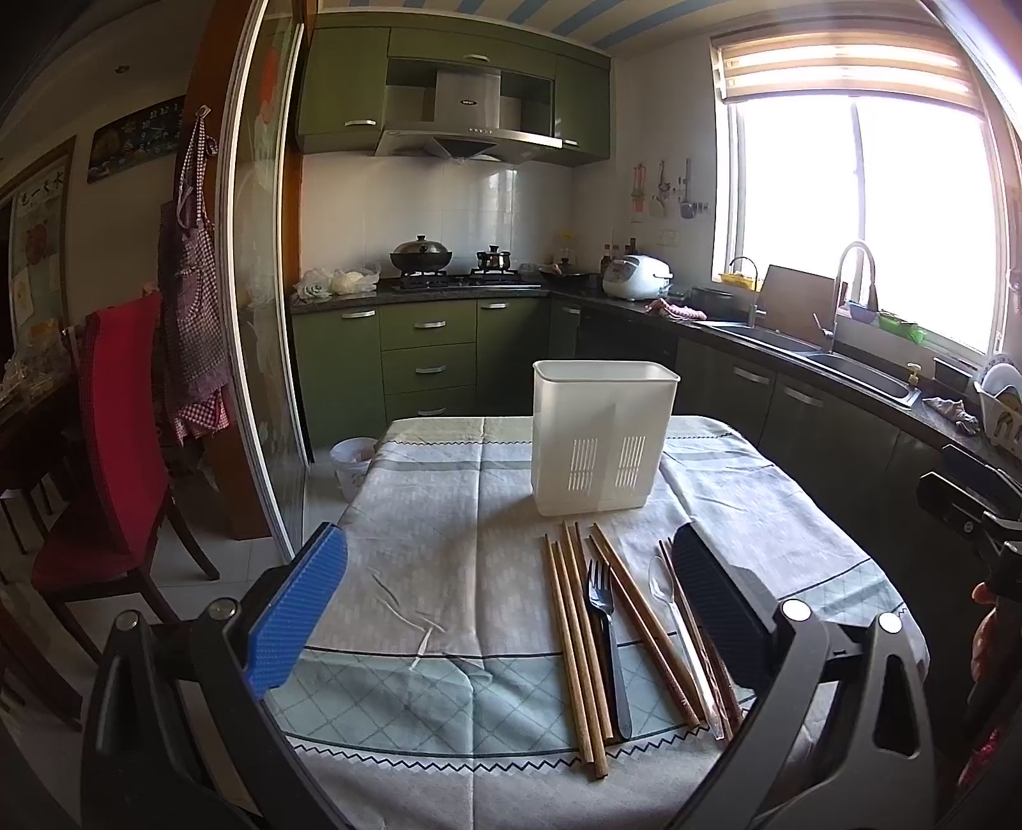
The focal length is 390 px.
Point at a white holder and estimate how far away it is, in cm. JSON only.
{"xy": [603, 438], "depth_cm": 38.2}
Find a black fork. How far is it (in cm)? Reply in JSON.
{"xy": [607, 645], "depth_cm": 26.2}
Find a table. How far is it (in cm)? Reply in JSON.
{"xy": [446, 543], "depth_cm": 37.5}
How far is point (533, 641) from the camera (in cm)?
27.1
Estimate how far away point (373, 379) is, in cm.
177.0
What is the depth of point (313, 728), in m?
0.18
